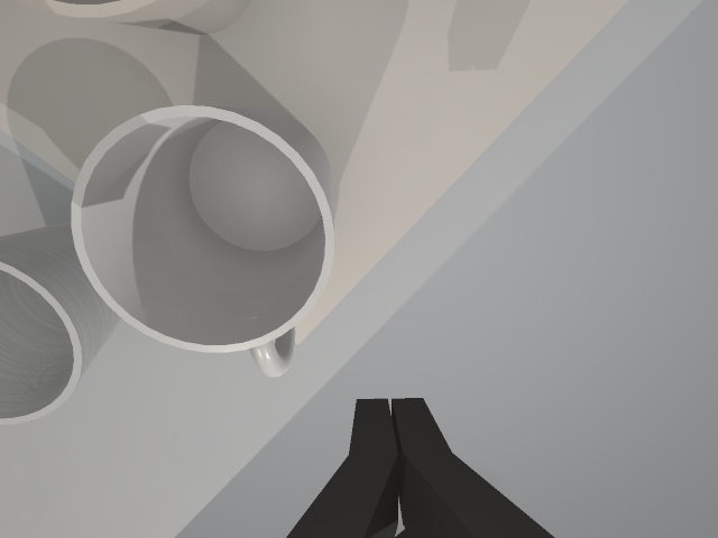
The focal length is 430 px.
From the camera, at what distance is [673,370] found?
1384mm

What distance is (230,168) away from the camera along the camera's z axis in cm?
23.3

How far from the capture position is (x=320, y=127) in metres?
0.232

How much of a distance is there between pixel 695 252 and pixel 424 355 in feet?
2.759

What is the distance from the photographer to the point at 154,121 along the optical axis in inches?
4.85

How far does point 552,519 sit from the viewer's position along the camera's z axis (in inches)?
62.57

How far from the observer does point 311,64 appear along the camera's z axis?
0.221 meters

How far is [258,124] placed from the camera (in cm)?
12.5

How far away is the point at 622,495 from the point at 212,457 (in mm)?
1799

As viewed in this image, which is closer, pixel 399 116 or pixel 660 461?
pixel 399 116

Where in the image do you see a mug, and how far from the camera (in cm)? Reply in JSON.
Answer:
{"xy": [209, 228], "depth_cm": 24.3}

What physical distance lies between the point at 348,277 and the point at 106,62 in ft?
0.560

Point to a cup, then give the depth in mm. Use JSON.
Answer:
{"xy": [38, 326], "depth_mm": 218}

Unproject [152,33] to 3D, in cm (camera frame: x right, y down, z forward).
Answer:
(-10.3, -11.7, 21.2)

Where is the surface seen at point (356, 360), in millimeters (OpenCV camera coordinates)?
(-9, 278, 1296)

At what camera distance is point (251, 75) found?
0.221 metres

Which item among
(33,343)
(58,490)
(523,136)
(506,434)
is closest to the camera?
(33,343)

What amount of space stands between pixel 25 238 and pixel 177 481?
8.53 inches

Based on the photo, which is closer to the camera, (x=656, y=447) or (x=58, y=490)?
(x=58, y=490)
